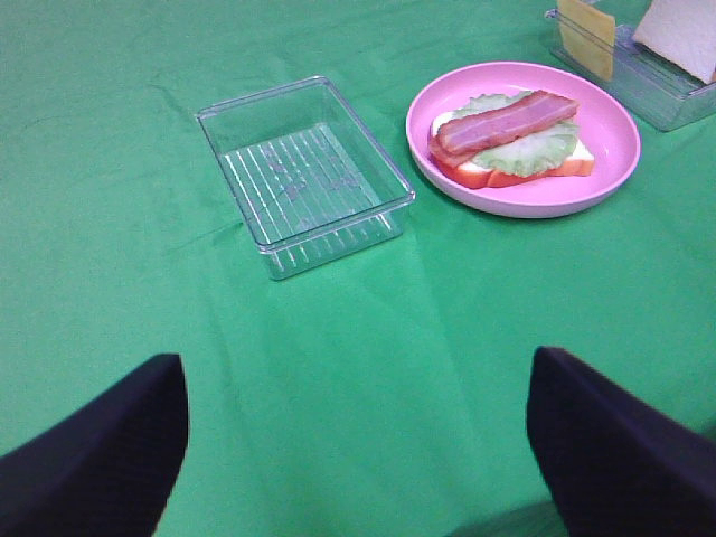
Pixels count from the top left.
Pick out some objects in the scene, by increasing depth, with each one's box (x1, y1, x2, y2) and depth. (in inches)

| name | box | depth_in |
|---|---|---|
| bread slice | [432, 112, 595, 189] | 19.4 |
| green lettuce leaf | [452, 91, 578, 177] | 19.6 |
| bacon slice | [428, 90, 578, 167] | 19.7 |
| clear plastic container | [197, 76, 415, 280] | 20.2 |
| pink plate | [406, 62, 641, 218] | 21.1 |
| clear plastic container | [545, 0, 716, 131] | 21.6 |
| white sponge | [633, 0, 716, 84] | 23.7 |

